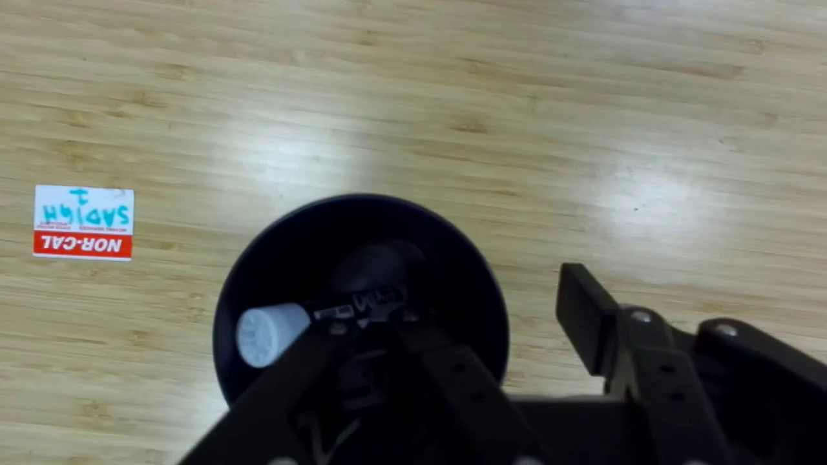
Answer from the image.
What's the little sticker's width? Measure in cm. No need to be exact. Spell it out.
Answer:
five centimetres
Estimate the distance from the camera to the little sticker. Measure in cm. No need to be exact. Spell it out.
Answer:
twenty-five centimetres
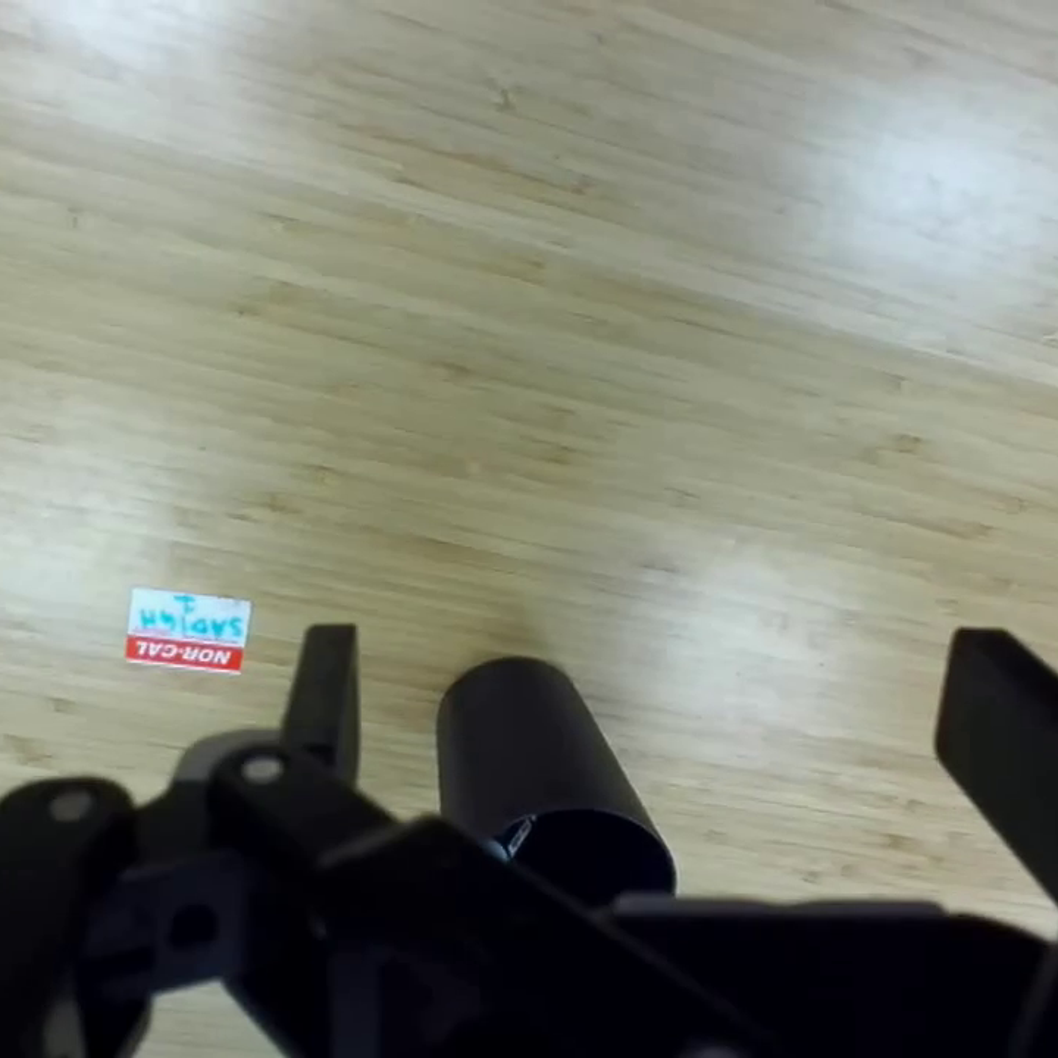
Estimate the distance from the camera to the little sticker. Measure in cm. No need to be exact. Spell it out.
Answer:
forty-eight centimetres
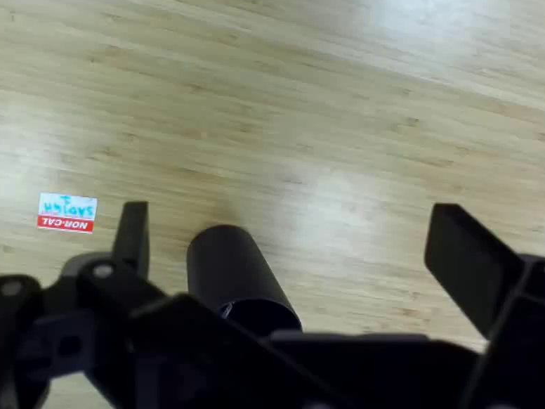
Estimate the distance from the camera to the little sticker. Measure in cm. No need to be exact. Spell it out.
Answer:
forty-seven centimetres
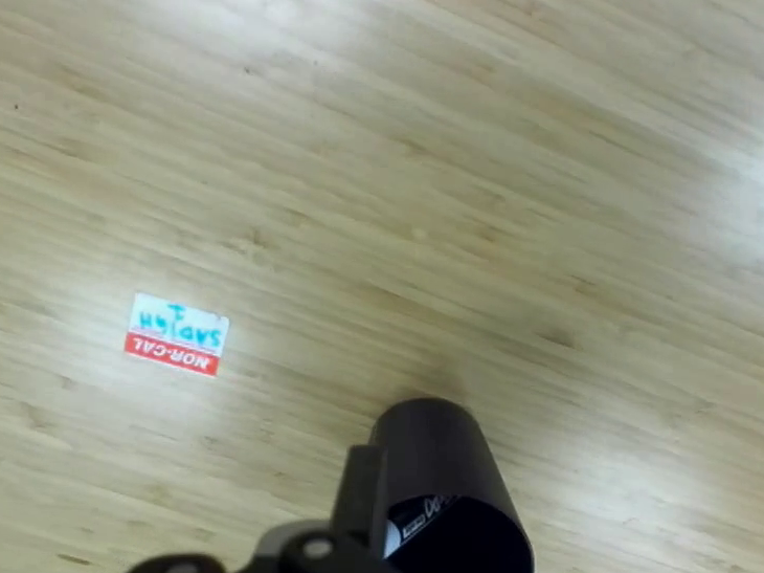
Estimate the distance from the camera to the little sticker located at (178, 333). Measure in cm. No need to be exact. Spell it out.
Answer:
forty-two centimetres
